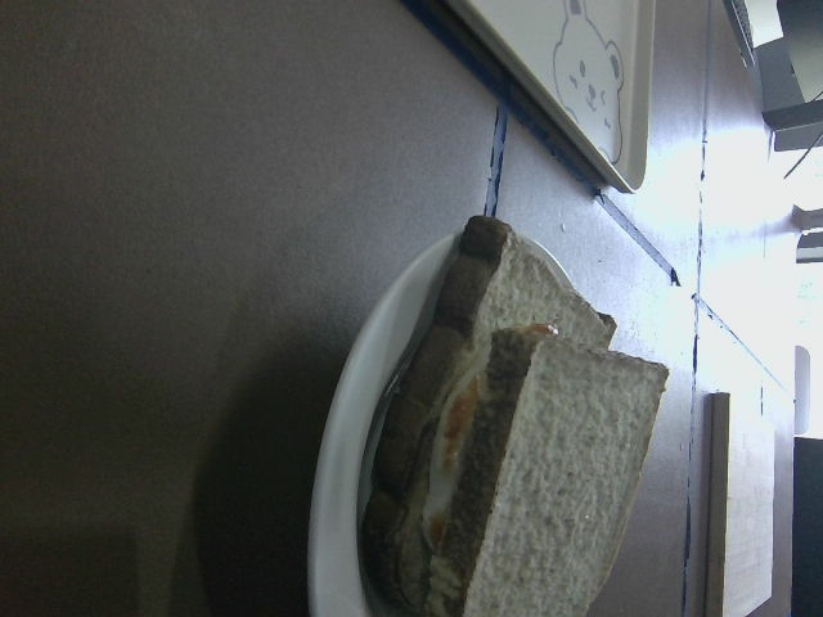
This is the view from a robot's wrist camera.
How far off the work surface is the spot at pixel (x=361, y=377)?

It's 3.1 centimetres up.

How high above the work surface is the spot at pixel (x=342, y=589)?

It's 3.1 centimetres up.

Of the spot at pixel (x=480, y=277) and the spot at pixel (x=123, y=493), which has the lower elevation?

It's the spot at pixel (x=123, y=493).

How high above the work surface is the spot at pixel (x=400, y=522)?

It's 3.0 centimetres up.

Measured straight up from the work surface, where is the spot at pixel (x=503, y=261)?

Its height is 5.1 centimetres.

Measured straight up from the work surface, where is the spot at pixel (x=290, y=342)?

It's 0.0 centimetres up.

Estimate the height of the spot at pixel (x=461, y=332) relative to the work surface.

Its height is 4.1 centimetres.

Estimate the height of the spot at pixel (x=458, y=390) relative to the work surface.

It's 4.3 centimetres up.

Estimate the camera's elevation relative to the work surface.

It's 14.8 centimetres up.

